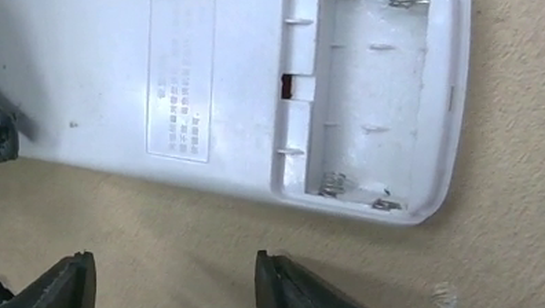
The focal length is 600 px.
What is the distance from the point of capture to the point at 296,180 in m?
0.131

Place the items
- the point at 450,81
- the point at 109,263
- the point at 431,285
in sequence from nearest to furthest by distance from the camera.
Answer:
the point at 450,81
the point at 431,285
the point at 109,263

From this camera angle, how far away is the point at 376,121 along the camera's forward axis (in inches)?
4.85

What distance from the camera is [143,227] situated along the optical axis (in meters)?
0.173

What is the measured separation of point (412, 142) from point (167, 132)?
57mm

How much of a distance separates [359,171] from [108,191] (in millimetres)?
84

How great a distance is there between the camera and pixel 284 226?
153 mm

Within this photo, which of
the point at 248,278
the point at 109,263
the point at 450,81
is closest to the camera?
the point at 450,81

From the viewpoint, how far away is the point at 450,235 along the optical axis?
13.6cm

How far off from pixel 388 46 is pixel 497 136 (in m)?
0.030

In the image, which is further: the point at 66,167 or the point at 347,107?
the point at 66,167

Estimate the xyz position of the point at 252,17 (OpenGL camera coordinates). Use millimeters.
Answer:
(-5, 29, -130)

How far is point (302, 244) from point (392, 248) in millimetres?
22

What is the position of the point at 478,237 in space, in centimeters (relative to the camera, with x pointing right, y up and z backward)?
(4.3, -1.8, -13.3)

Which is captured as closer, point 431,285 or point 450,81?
point 450,81

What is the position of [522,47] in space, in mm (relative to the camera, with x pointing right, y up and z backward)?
(48, 21, -125)

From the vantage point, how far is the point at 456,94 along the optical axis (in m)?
0.118

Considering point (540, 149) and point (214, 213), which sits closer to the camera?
point (540, 149)

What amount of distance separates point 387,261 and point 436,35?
0.055 metres

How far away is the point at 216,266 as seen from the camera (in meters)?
0.164

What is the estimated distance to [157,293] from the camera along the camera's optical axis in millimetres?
174

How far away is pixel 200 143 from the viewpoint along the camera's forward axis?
0.139 meters

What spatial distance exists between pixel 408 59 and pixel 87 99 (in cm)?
8.1
